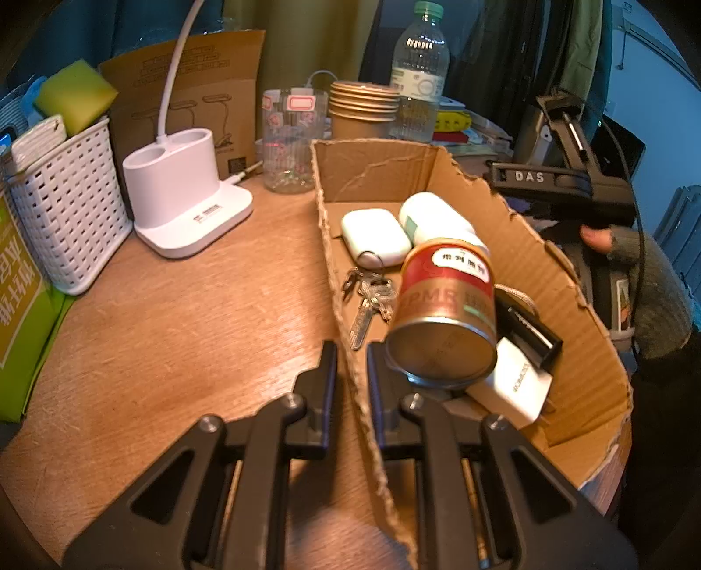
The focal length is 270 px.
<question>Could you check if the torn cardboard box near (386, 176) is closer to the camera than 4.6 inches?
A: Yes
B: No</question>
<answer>B</answer>
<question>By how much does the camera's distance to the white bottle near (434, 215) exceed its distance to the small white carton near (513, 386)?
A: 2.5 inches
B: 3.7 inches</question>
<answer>A</answer>
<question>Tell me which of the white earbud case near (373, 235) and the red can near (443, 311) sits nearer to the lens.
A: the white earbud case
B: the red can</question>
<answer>B</answer>
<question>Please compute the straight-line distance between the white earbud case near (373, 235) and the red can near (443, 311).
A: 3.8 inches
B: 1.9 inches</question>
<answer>A</answer>
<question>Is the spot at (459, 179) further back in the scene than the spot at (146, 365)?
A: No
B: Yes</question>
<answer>B</answer>
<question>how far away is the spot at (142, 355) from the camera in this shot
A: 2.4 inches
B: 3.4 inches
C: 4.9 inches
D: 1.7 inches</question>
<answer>C</answer>
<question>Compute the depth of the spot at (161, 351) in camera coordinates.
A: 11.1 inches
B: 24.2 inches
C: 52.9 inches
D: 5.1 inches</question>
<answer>D</answer>
